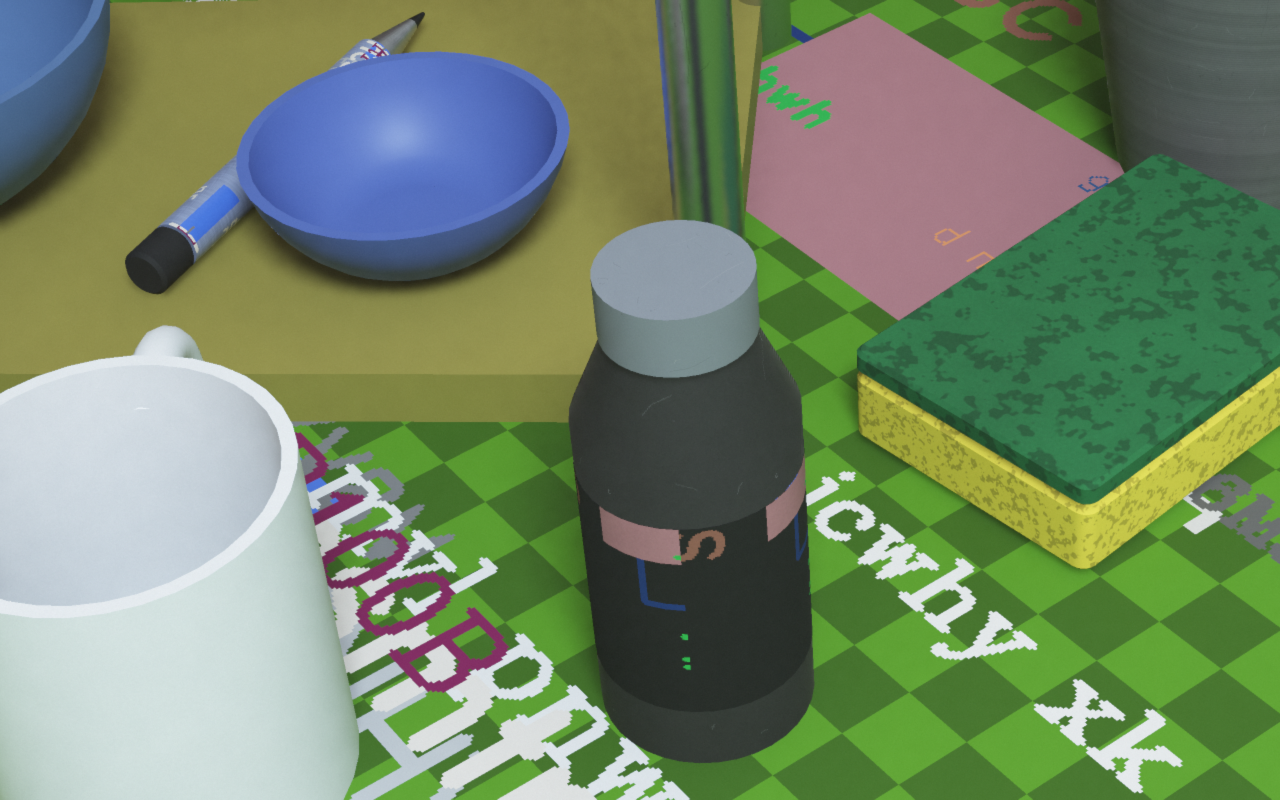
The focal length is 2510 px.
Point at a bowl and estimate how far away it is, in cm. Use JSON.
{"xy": [405, 162], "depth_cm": 64.0}
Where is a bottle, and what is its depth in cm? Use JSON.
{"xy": [692, 499], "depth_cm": 45.8}
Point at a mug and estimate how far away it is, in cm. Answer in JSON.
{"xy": [191, 646], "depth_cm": 44.8}
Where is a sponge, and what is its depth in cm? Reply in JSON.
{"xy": [1092, 362], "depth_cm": 55.1}
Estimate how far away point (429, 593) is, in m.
0.547
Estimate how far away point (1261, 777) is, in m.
0.490
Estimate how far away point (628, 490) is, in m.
0.460
